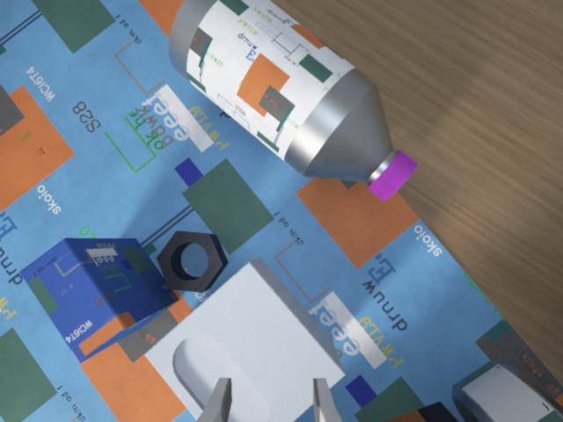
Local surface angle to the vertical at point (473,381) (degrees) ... 9
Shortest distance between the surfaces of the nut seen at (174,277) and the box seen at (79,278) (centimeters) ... 0.6
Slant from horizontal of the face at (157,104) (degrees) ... 0
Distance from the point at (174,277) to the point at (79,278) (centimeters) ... 6.3
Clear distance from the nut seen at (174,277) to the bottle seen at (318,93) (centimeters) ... 6.8
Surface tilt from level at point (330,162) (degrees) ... 59
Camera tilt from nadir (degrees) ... 5
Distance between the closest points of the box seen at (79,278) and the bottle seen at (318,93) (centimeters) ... 10.7
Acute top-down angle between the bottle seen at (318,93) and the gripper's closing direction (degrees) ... 41
